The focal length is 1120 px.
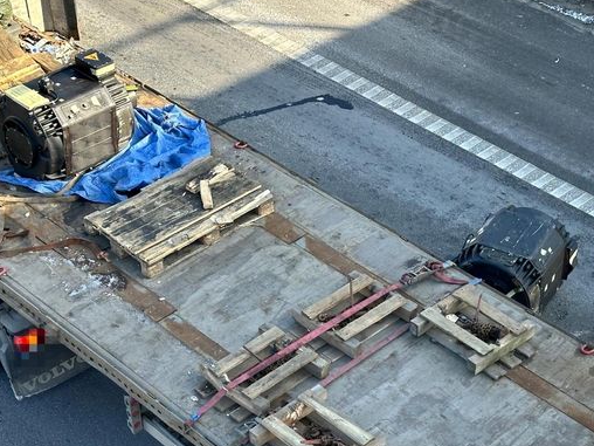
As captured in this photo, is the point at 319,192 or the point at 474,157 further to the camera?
the point at 474,157

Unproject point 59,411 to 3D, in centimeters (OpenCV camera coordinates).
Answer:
(-213, 169, 1003)

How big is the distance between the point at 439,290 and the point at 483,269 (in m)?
0.79

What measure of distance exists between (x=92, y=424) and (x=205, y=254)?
191 cm

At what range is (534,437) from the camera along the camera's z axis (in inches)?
303

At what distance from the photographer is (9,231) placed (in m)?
9.58

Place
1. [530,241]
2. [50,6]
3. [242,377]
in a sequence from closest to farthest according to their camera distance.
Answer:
[242,377], [530,241], [50,6]

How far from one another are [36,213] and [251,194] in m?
1.92

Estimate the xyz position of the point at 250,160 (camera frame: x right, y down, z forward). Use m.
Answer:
(-0.43, -0.57, 10.37)

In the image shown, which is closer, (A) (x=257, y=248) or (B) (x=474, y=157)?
(A) (x=257, y=248)

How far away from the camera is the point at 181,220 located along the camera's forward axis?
9.39 metres

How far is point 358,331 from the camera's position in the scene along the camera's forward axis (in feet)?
27.5

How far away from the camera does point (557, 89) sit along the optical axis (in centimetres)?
1429

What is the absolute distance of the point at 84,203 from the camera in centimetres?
1002

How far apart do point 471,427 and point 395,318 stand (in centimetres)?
122

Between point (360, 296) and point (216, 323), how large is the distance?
3.80ft

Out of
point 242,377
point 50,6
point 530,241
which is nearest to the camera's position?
point 242,377

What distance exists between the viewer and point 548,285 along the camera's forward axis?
9799mm

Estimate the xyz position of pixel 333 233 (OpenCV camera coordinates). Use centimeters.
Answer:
(31, 9, 953)

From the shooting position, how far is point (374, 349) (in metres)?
8.39

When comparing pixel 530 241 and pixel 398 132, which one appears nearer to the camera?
pixel 530 241

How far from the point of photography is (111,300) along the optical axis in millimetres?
8938

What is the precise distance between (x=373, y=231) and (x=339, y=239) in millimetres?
315
